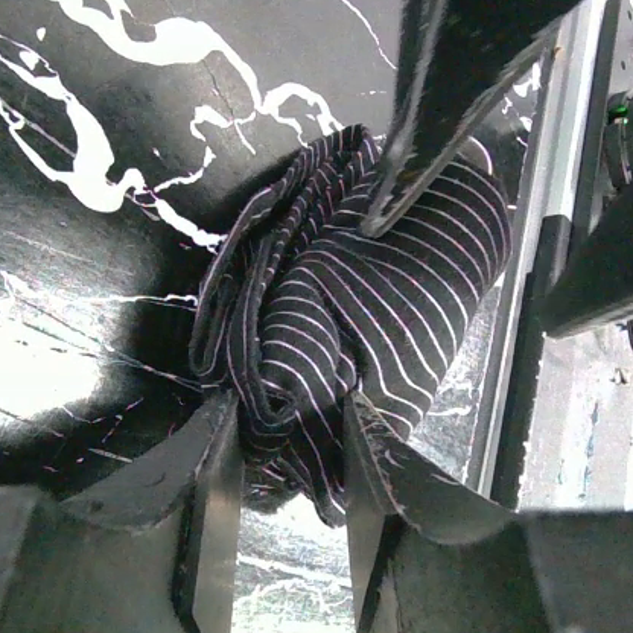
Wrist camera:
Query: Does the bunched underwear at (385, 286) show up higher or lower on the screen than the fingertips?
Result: higher
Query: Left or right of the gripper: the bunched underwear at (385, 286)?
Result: right
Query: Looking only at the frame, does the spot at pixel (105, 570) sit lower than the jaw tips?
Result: yes
